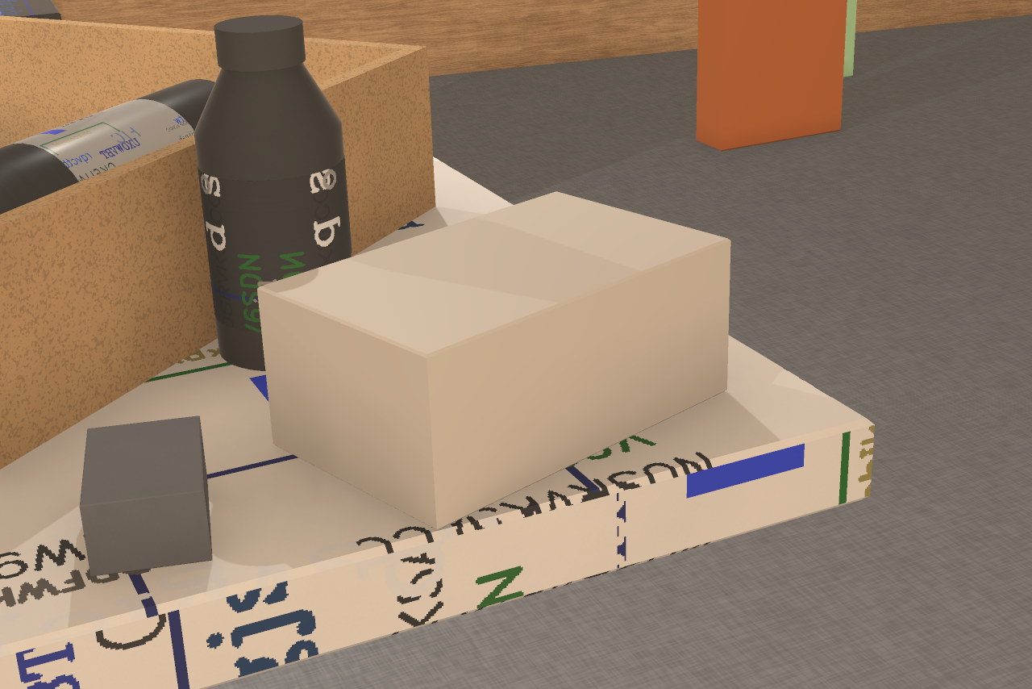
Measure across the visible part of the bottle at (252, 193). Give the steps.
Physical size ≈ 5.0 cm
Edges: (201, 199), (346, 184)
Size in pixels = √((346 - 201)² + (199 - 184)²) = 146 px
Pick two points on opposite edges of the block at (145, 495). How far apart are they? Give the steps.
Physical size ≈ 3.4 cm
Edges: (80, 503), (207, 488)
Size in pixels = √((207 - 80)² + (503 - 488)²) = 128 px
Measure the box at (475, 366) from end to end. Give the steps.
Physical size ≈ 15.5 cm
Edges: (271, 432), (729, 286)
Size in pixels = √((729 - 271)² + (432 - 286)²) = 481 px
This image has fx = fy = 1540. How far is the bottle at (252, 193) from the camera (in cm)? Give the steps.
Distance = focal length × physical size / size in pixels = 1540 × 5.0 / 146 = 52.7 cm
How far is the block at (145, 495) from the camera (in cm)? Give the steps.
Distance = focal length × physical size / size in pixels = 1540 × 3.4 / 128 = 40.9 cm
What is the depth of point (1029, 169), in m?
2.964
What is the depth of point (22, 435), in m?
0.489
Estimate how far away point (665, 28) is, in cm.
400.1
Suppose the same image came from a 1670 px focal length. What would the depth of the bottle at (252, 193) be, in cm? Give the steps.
Distance = focal length × physical size / size in pixels = 1670 × 5.0 / 146 = 57.2 cm
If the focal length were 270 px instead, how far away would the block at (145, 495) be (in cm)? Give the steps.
Distance = focal length × physical size / size in pixels = 270 × 3.4 / 128 = 7.2 cm
